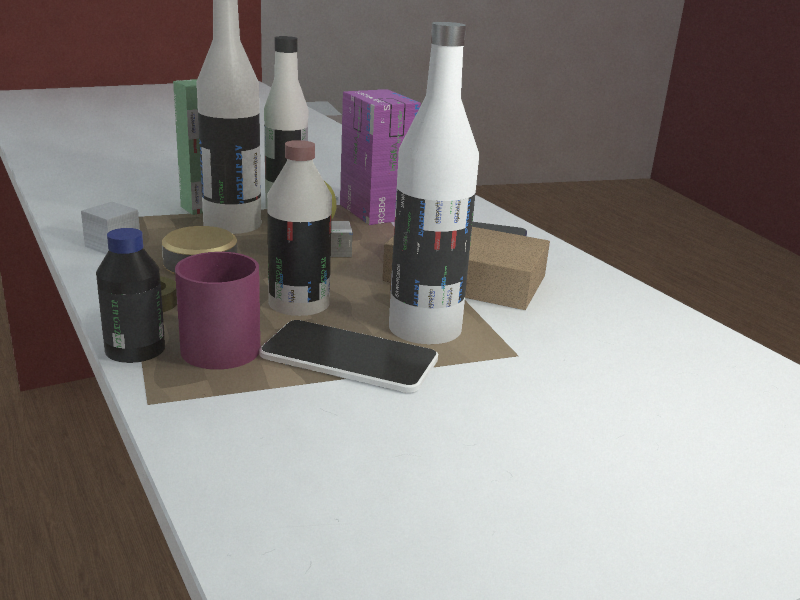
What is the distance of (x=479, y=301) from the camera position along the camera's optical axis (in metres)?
0.913

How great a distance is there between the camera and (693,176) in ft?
12.423

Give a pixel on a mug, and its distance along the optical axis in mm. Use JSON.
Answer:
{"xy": [218, 309], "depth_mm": 721}

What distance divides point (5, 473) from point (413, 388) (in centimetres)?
135.5

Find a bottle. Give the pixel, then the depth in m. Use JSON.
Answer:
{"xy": [299, 235], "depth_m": 0.816}

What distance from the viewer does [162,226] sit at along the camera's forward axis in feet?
3.498

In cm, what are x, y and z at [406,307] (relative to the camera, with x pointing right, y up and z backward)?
(0.6, -0.7, -80.4)

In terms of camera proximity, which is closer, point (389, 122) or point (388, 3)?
point (389, 122)

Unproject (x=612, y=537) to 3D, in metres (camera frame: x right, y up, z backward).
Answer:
(0.149, -0.167, -0.571)

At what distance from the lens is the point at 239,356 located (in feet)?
2.458

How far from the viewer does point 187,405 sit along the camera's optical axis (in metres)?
0.691

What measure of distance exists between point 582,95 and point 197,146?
303.1cm

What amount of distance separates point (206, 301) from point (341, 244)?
1.001 feet

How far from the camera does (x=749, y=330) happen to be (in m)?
2.579

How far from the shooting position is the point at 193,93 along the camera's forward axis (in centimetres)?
104.7

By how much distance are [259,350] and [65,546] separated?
3.358 feet

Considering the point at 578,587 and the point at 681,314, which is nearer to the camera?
the point at 578,587

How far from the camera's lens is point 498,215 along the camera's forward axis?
1184 millimetres

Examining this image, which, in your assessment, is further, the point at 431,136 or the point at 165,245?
the point at 165,245
